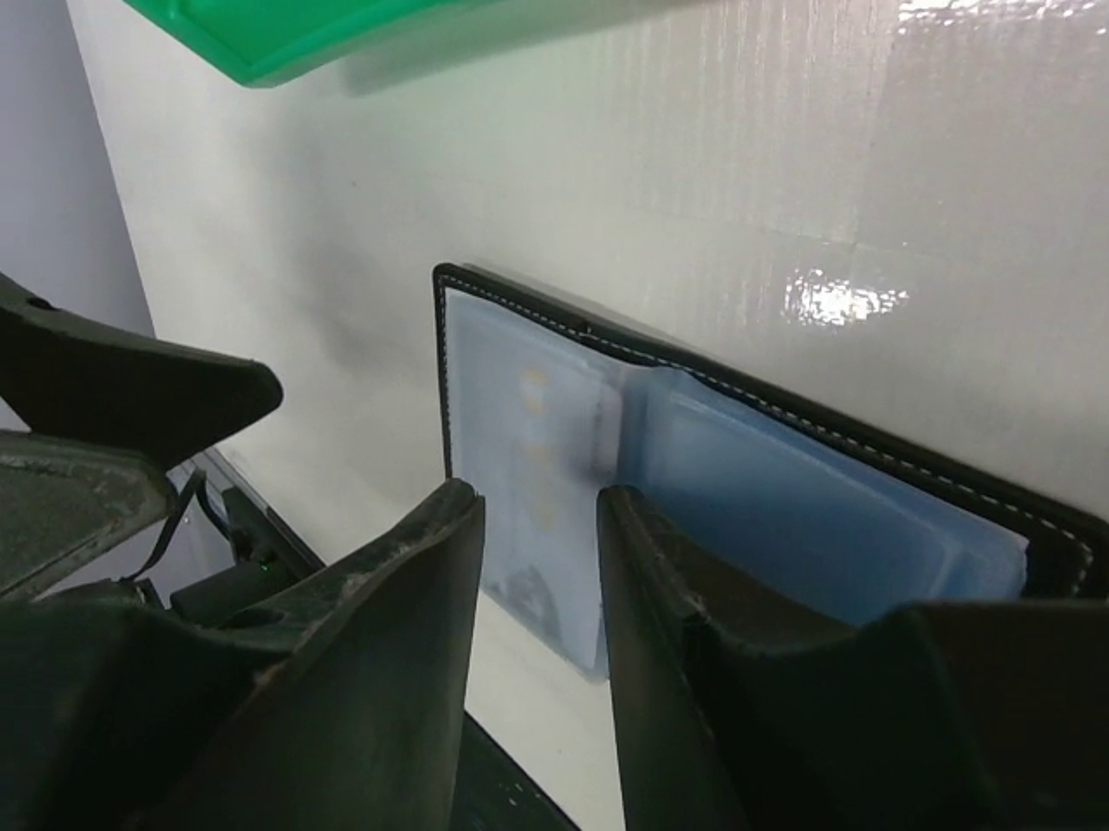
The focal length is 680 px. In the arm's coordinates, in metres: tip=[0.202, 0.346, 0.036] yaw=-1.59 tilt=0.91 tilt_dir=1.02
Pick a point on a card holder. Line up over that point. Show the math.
Card holder: at (567, 405)
Spot straight below the gripper: (614, 467)
Gap right in the image: about -0.012 m
Gap up in the image: about 0.013 m
Image right, in the arm's axes = (cos(yaw), sin(yaw)) = (cos(-1.59), sin(-1.59)) = (-0.019, -1.000)
Image up, in the arm's axes = (-sin(yaw), cos(yaw)) = (1.000, -0.019)
Move = gap right * image right + gap up * image up = -0.012 * (-0.019, -1.000) + 0.013 * (1.000, -0.019) = (0.013, 0.012) m
Goal = tip + move = (0.202, 0.346) + (0.013, 0.012) = (0.215, 0.358) m
Length of the move = sqrt(0.013^2 + 0.012^2) = 0.018 m
Lined up to begin with (within 0.02 m)? 0.018 < 0.02, so yes
